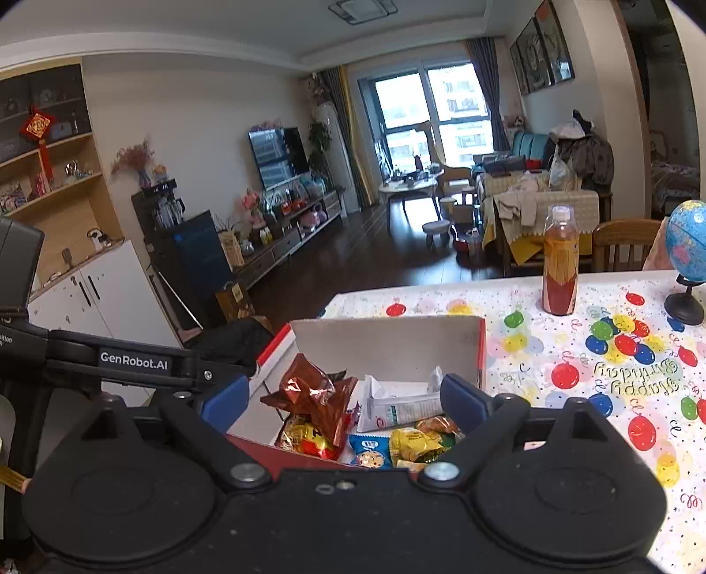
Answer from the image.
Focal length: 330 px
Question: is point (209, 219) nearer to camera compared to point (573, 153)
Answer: nope

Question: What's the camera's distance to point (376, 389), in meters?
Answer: approx. 0.41 m

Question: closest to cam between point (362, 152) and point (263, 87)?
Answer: point (263, 87)

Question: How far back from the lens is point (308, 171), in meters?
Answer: approx. 4.22 m

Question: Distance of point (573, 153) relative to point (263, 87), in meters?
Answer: approx. 3.49 m

